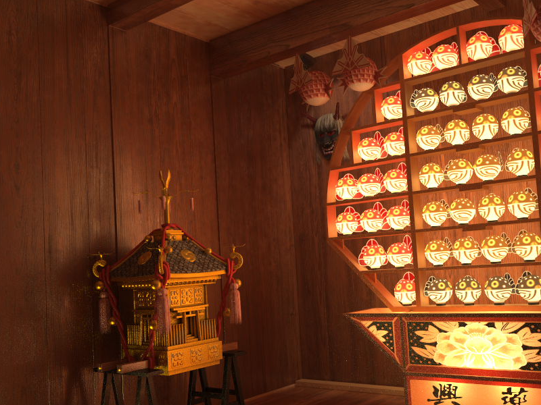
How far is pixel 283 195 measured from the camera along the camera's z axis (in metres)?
4.71

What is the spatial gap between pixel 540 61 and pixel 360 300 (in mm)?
2020

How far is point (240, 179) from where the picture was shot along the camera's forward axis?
14.3 feet

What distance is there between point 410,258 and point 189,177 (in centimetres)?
154

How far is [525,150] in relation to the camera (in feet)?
9.82

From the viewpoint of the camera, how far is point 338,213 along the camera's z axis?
176 inches

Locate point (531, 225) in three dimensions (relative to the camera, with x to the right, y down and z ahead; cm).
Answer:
(159, 14, 352)

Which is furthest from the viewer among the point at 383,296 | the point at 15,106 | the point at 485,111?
the point at 485,111

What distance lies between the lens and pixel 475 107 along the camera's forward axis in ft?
10.4

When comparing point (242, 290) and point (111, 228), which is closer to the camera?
point (111, 228)

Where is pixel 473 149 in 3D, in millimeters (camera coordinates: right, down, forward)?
(1100, -289, 3167)

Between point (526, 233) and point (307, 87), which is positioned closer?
point (526, 233)

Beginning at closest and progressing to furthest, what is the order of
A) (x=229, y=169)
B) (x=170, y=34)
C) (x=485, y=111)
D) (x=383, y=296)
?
(x=383, y=296), (x=485, y=111), (x=170, y=34), (x=229, y=169)

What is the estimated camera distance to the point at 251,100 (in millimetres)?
4559

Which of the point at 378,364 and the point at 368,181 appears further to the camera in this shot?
the point at 378,364

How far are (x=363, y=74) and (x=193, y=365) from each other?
1844 millimetres

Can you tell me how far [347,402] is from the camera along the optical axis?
12.7 feet

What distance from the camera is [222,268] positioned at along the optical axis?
337 cm

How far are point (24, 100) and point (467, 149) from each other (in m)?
2.34

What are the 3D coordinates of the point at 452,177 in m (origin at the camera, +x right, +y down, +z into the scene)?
(1.00, -0.14, 3.23)

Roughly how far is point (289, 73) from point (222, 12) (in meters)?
1.14

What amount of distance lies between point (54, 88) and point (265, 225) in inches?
70.4

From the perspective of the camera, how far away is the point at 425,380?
3.14 m
